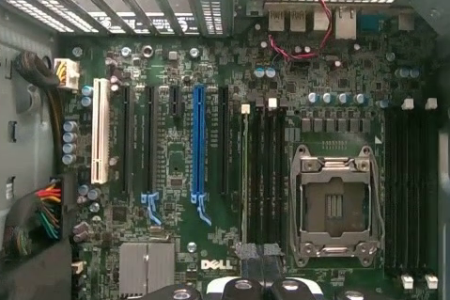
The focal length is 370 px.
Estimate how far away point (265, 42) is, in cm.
30.7
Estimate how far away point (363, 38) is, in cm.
32.2
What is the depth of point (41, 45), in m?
0.29
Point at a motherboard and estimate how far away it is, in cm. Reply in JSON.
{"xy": [224, 152], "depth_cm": 30.7}
